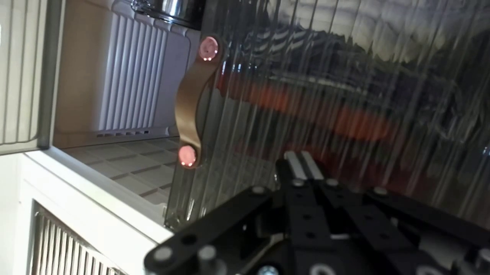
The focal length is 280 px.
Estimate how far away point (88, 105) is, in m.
0.371
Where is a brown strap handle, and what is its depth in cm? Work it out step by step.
Pixel: (200, 75)
Opposite edges: (180, 164), (208, 36)
Span in the image = sqrt((208 - 180)**2 + (164 - 36)**2) = 131 px
True span ~ 9.1 cm
Depth = focal length * true span / span in the image = 280 * 9.1 / 131 = 19.5 cm
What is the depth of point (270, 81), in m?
0.175
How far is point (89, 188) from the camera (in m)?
0.263
